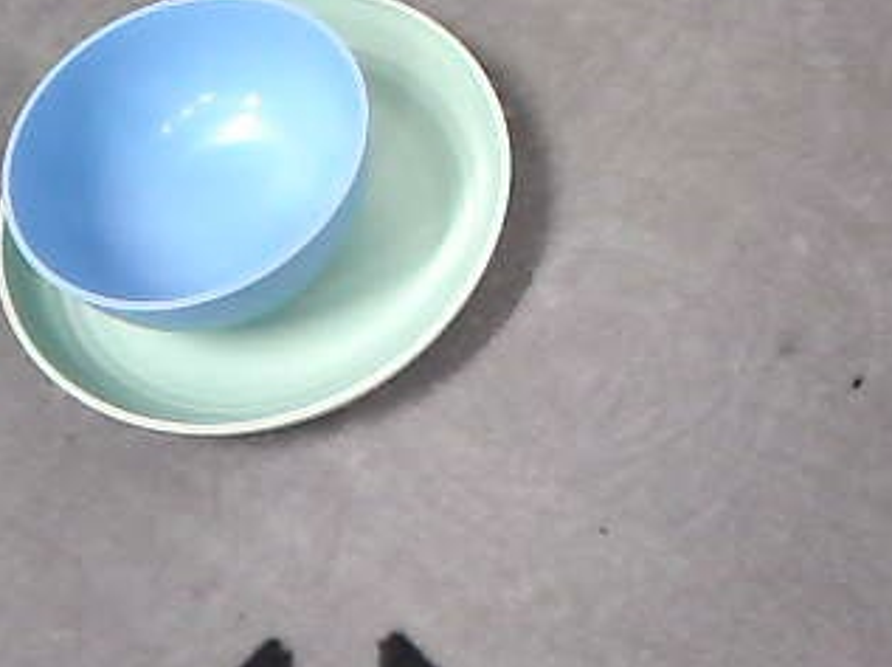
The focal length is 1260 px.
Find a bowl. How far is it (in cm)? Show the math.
Position in the image: (184, 156)
Edges: (4, 160), (361, 160)
Apparent size = 361 - 4 = 357 px
Real size ≈ 12.9 cm
Distance from the camera = focal length × real size / apparent size = 1260 × 12.9 / 357 = 45.5 cm
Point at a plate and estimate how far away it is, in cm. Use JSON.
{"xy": [403, 274], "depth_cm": 45.7}
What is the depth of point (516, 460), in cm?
42.4
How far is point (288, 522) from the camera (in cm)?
43.4
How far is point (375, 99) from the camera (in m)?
0.503
